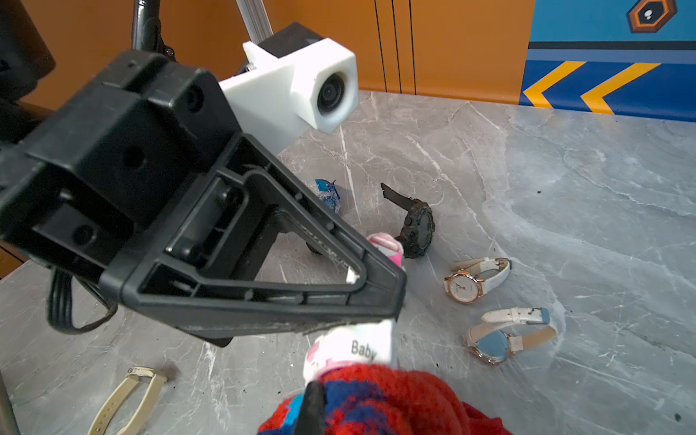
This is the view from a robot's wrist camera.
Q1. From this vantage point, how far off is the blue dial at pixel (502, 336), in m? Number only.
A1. 0.252

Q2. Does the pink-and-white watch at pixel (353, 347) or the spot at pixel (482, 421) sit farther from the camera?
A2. spot at pixel (482, 421)

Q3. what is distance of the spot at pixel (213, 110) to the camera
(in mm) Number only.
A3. 104

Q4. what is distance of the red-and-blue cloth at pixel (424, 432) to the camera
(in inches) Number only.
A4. 3.2

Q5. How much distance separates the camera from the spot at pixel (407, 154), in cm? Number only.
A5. 48.7

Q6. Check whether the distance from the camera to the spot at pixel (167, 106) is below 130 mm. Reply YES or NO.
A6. YES

